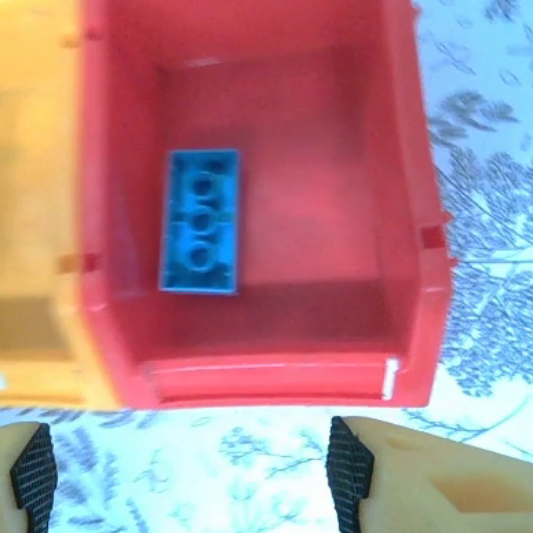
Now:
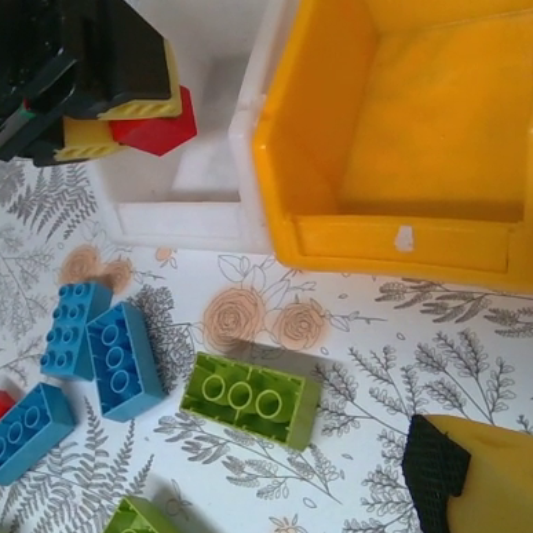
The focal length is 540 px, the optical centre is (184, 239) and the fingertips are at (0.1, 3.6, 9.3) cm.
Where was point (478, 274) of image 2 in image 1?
[64, 403]
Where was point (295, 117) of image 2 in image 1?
out of view
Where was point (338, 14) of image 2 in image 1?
out of view
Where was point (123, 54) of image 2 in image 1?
out of view
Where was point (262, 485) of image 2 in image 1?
out of view
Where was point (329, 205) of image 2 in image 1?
out of view
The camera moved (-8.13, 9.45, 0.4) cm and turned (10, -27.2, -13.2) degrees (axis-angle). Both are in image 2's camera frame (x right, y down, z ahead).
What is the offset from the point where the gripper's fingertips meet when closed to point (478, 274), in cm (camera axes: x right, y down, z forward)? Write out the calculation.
Same point in image 1: (64, 403)
Lens distortion: small
With the camera's turn undone = (64, 403) rotated by (-10, 27.2, 13.2) degrees = (276, 508)
Shift in y = 508 − 274 = 234 px
Pixels from centre = 508 − 239 = 269 px
Depth = (focal length × move down − pixels from centre × move ahead) / shift = (540 × 9.45 − 269 × 0.4) / 234 = (5103 − 107.6) / 234 = 4995.4 / 234 = 21.3 cm
Right of the camera = (x − centre x) × depth / focal length = (478 − 184) × 21.3 / 540 = 11.6 cm
Down from the camera = (y − centre y) × depth / focal length = (274 − 239) × 21.3 / 540 = 1.4 cm
Offset = (right, down, depth) − fingertips = (11.6, 1.4, 21.3) − (0.1, 3.6, 9.3) = (11.5, -2.2, 12.0) cm
Between the fingers? no
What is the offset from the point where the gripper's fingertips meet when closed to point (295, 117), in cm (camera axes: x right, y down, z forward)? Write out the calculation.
Same point in image 1: out of view, so can't triangulate
Depth ≈ 26.2 cm
Right of the camera = (x − centre x) × depth / focal length = (295 − 184) × 26.2 / 540 = 5.4 cm
Down from the camera = (y − centre y) × depth / focal length = (117 − 239) × 26.2 / 540 = -5.9 cm
Offset = (right, down, depth) − fingertips = (5.4, -5.9, 26.2) − (0.1, 3.6, 9.3) = (5.3, -9.5, 16.9) cm
Between the fingers? no
